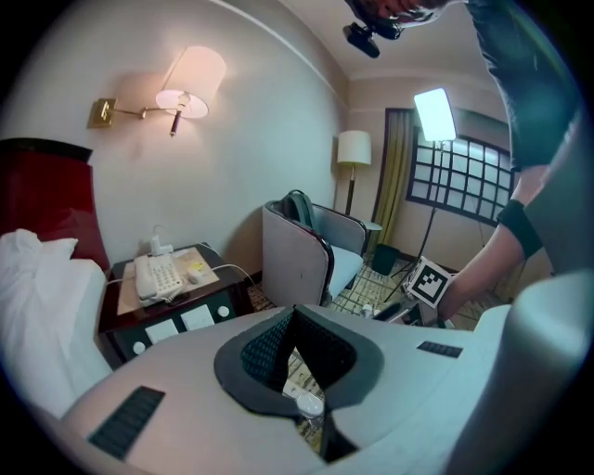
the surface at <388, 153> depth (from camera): 1.60 metres
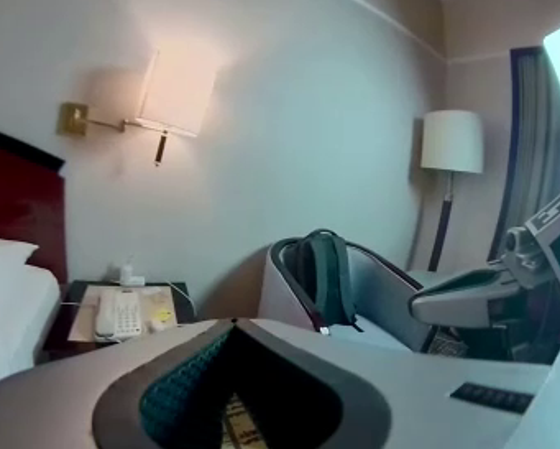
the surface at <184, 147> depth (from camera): 0.97 metres
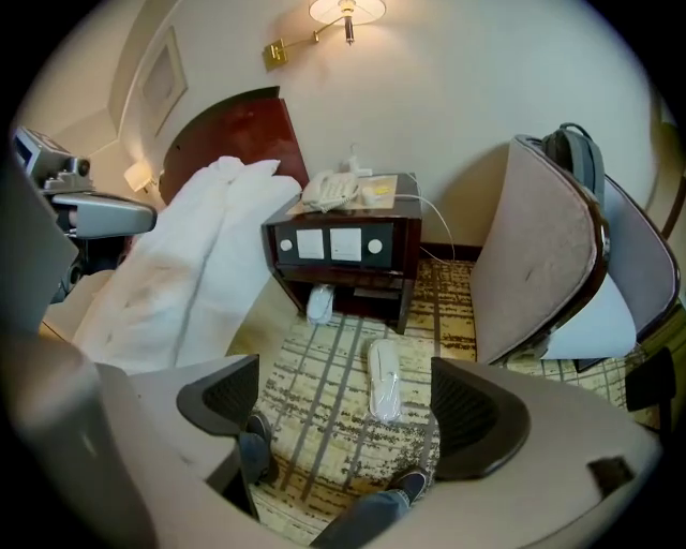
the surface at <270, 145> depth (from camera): 0.66 metres
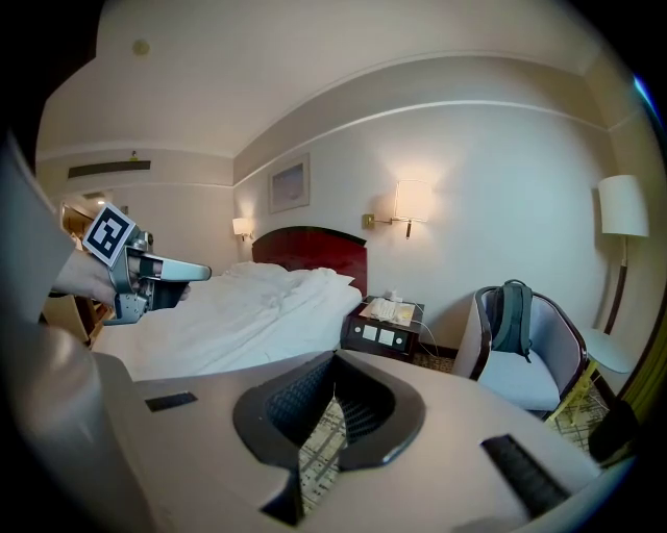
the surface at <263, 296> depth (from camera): 1.17 metres
